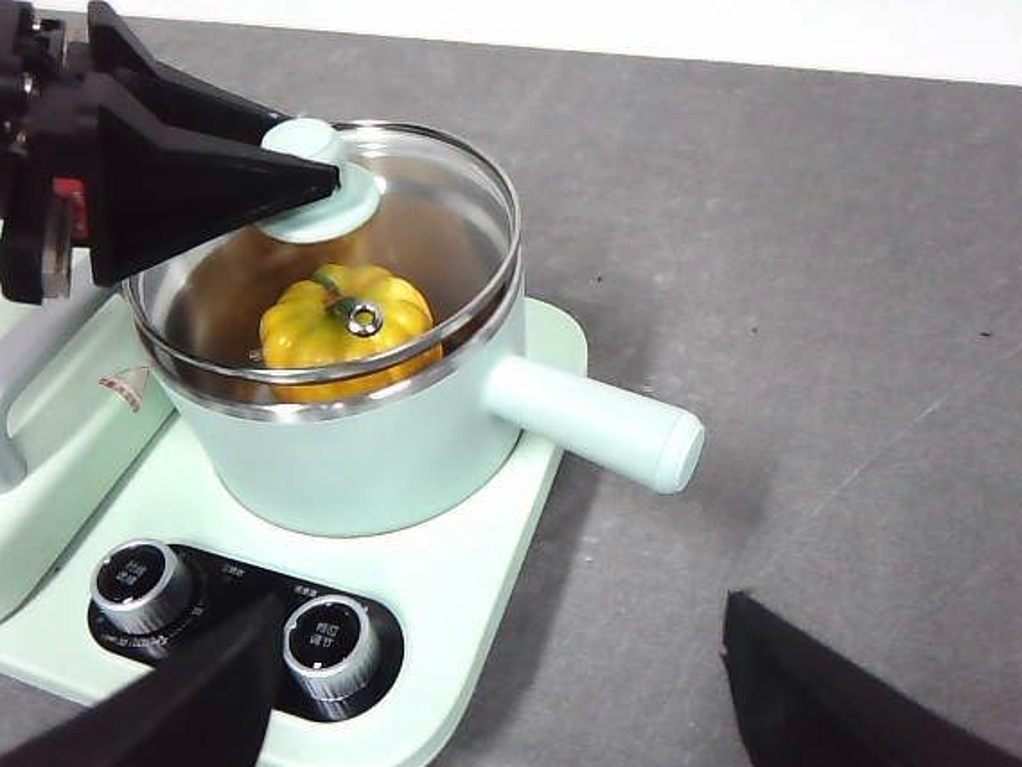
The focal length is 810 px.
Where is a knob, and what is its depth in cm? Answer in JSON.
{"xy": [140, 584], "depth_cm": 31.2}
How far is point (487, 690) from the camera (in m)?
0.356
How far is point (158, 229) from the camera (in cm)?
26.4
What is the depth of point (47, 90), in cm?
23.6
